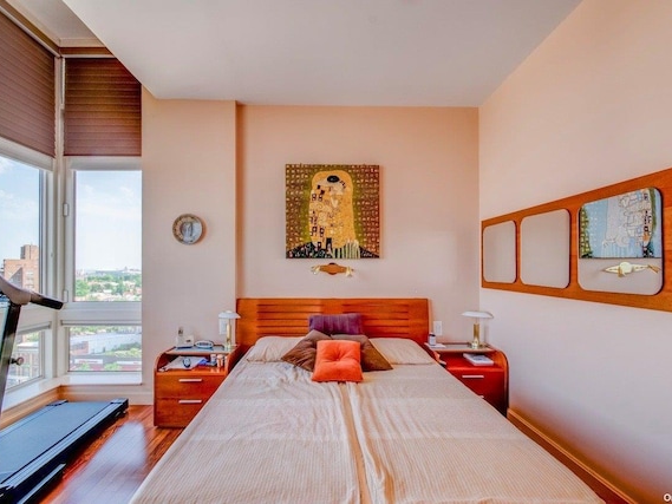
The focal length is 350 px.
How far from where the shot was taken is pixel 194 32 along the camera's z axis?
7.88 ft

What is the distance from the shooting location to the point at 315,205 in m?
3.39

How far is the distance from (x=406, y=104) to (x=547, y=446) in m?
3.08

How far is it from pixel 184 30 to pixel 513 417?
3.85 meters

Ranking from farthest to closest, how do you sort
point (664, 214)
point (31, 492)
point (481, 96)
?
1. point (481, 96)
2. point (31, 492)
3. point (664, 214)

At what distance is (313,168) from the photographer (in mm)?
3401

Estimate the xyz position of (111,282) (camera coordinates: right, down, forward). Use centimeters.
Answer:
(-223, 31, 358)

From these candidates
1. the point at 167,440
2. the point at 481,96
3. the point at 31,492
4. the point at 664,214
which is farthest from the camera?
the point at 481,96

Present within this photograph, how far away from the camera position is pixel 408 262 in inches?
135

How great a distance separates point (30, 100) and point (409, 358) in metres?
3.96

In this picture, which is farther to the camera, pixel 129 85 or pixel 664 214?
pixel 129 85

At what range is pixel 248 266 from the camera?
11.3 ft

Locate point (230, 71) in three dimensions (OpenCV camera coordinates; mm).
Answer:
(-841, -1456, 2849)

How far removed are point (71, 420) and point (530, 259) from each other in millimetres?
3683

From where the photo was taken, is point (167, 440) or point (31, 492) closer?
point (31, 492)

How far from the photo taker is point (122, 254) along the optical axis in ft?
11.8

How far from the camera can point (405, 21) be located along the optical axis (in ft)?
7.30

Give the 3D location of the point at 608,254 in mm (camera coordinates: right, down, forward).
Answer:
(1521, 13, 1874)

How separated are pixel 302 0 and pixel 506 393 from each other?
326 centimetres

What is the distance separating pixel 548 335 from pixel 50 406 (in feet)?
12.9

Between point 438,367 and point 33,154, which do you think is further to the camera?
point 33,154

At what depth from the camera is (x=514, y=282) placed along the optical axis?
285cm

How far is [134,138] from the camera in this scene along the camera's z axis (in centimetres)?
349
